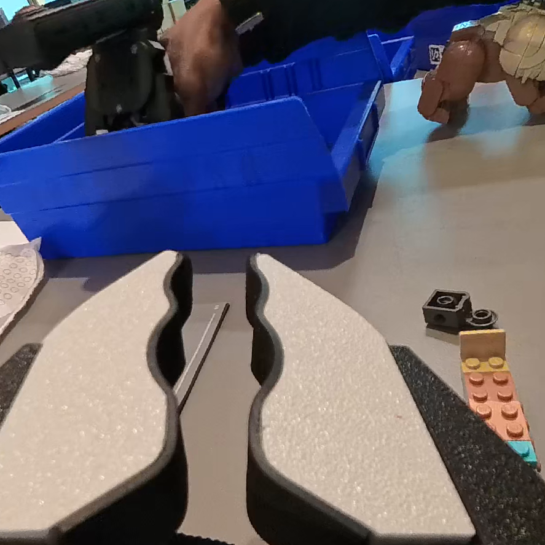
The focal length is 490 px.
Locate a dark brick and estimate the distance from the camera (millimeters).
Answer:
(447, 308), 247 millimeters

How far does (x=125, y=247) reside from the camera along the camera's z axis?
15.51 inches

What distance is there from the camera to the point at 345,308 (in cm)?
10.6

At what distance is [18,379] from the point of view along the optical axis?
0.260 feet

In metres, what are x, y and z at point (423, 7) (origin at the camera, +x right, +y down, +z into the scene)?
(0.105, -0.190, 0.386)

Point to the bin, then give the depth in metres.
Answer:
(179, 186), 0.338 metres

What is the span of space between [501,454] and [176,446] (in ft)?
0.158

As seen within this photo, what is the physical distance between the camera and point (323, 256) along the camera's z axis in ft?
1.087

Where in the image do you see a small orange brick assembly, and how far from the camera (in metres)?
(498, 402), 0.186 metres

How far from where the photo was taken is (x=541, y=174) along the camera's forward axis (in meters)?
0.357

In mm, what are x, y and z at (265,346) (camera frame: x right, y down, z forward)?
(-2, 15, 97)

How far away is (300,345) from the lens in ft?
0.309

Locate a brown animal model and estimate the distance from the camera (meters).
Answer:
(524, 58), 0.408 meters

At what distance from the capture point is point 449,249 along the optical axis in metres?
0.306

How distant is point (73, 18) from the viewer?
11.87 inches
